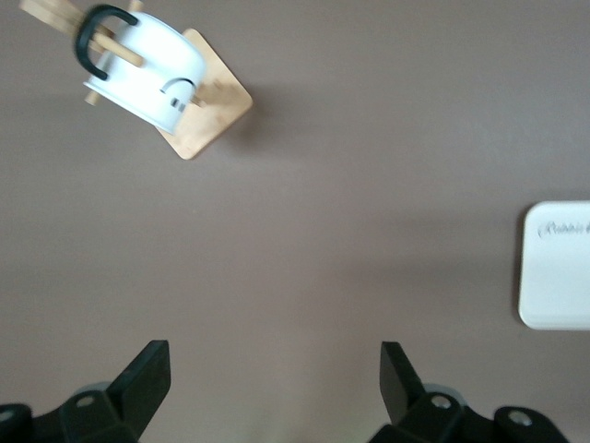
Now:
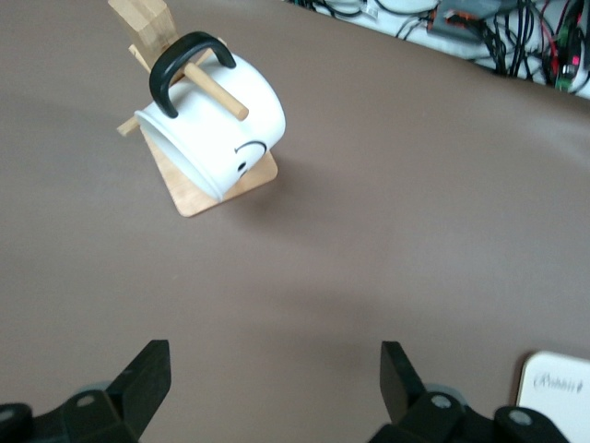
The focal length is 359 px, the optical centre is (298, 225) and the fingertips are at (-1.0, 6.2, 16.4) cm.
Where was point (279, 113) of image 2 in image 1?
[190, 50]
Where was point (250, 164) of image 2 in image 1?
[184, 99]
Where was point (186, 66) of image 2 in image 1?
[95, 37]
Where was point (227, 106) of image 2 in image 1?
[127, 59]
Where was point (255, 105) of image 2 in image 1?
[164, 50]
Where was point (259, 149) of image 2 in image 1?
[184, 84]
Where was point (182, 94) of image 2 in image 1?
[108, 59]
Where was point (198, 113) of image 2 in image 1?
[123, 70]
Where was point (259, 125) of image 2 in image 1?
[174, 65]
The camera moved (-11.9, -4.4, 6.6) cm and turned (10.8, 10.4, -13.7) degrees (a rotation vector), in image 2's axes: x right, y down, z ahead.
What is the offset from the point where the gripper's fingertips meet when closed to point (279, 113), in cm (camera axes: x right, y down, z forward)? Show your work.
Same point in image 1: (190, 50)
Lens distortion: small
With the camera's turn undone = (190, 50) rotated by (-10.8, -10.4, 13.7) degrees = (164, 92)
Disparity in x = 164 - 279 = -115 px
Pixels from centre = 164 - 298 = -134 px
Depth = (focal length · move right - pixels from centre · move ahead) / disparity = (359 · (-11.9) - (-134) · 6.6) / (-115) = (-4272.1 - (-884.4)) / (-115) = -3387.7 / (-115) = 29.5 cm
Right of the camera = (x - centre x) · depth / focal length = (279 - 298) · 29.5 / 359 = -1.6 cm
Down from the camera = (y - centre y) · depth / focal length = (113 - 225) · 29.5 / 359 = -9.2 cm
Offset = (right, down, depth) - fingertips = (-1.6, -9.2, 29.5) - (-1.0, 6.2, 16.4) = (-0.6, -15.4, 13.1) cm
Would the fingertips close on that exact spot? no
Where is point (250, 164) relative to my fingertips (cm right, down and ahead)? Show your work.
Same point in image 1: (184, 99)
Lens distortion: small
With the camera's turn undone = (184, 99) rotated by (-10.8, -10.4, 13.7) degrees = (143, 134)
Disparity in x = 143 - 250 = -107 px
Pixels from centre = 143 - 298 = -155 px
Depth = (focal length · move right - pixels from centre · move ahead) / disparity = (359 · (-11.9) - (-155) · 6.6) / (-107) = (-4272.1 - (-1023)) / (-107) = -3249.1 / (-107) = 30.4 cm
Right of the camera = (x - centre x) · depth / focal length = (250 - 298) · 30.4 / 359 = -4.1 cm
Down from the camera = (y - centre y) · depth / focal length = (164 - 225) · 30.4 / 359 = -5.2 cm
Offset = (right, down, depth) - fingertips = (-4.1, -5.2, 30.4) - (-1.0, 6.2, 16.4) = (-3.1, -11.4, 14.0) cm
Would the fingertips close on that exact spot? no
